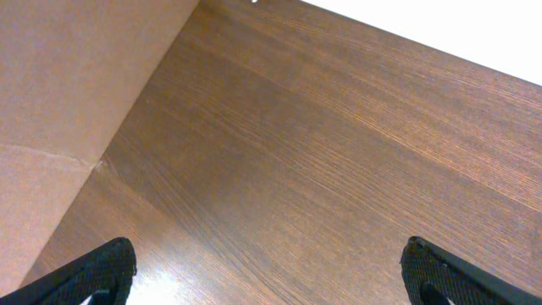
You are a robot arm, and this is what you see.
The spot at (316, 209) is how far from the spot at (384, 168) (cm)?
approx 11.1 cm

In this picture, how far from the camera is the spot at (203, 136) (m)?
It's about 0.463 m away.

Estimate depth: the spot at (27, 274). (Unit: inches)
Looks like 19.9 in.

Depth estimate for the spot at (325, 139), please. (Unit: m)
0.409 m, roughly.

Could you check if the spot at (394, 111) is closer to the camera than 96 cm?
yes

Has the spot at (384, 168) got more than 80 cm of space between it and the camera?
no

